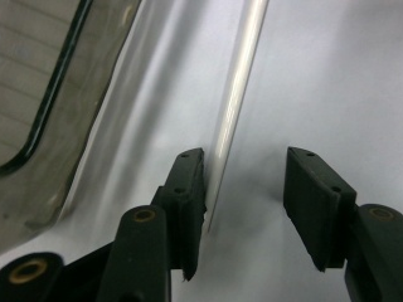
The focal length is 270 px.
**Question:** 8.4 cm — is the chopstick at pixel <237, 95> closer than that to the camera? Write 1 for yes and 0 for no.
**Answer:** 0

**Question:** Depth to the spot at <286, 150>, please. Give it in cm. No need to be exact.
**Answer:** About 10 cm.

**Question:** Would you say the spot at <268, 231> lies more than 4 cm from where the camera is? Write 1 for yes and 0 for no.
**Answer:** 1

